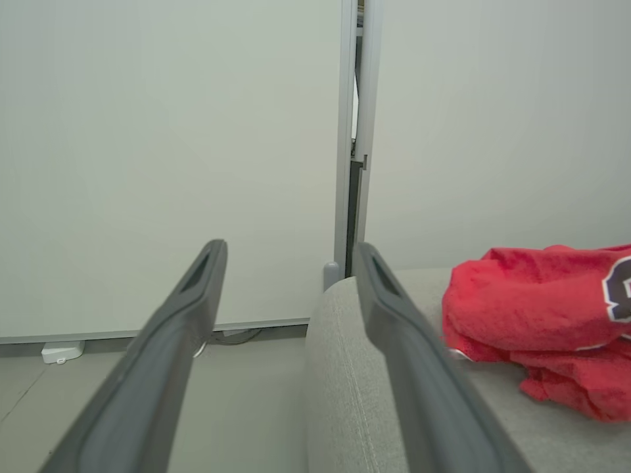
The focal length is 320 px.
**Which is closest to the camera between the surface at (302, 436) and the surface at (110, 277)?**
The surface at (302, 436).

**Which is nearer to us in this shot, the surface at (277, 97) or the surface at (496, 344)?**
The surface at (496, 344).

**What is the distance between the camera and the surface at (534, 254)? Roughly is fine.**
13 in.

